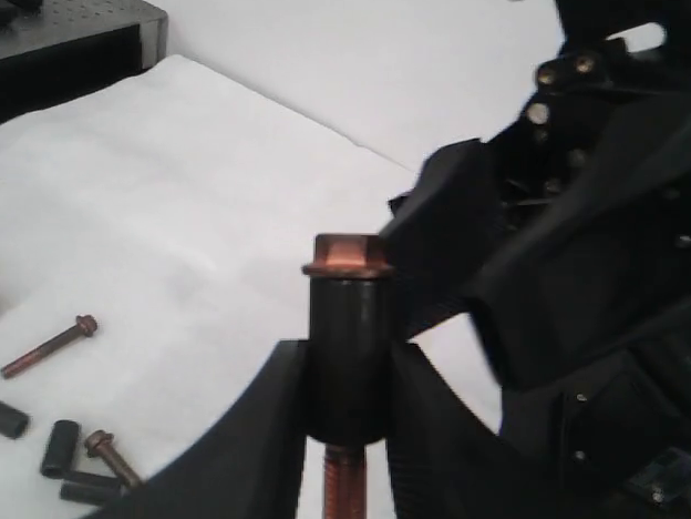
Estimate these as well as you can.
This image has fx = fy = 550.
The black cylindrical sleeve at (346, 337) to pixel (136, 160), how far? roughly 57.8 cm
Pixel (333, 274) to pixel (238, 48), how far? roughly 77.6 cm
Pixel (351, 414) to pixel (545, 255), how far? roughly 6.0 cm
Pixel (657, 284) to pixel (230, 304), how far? roughly 41.4 cm
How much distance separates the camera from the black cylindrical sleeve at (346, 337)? About 10.9 cm.
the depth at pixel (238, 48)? Depth: 80.0 cm.
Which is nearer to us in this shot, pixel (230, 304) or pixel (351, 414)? Pixel (351, 414), I think.
